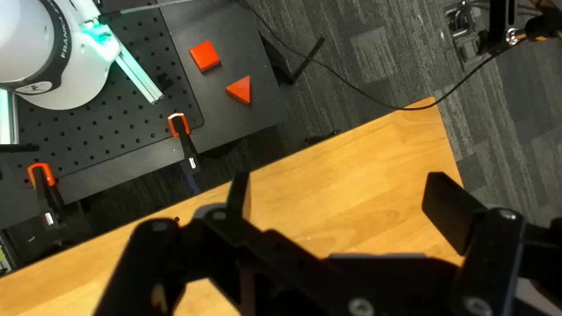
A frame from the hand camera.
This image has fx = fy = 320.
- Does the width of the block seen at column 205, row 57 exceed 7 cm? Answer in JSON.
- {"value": false}
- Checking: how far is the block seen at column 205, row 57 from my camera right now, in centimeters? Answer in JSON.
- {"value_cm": 55.5}
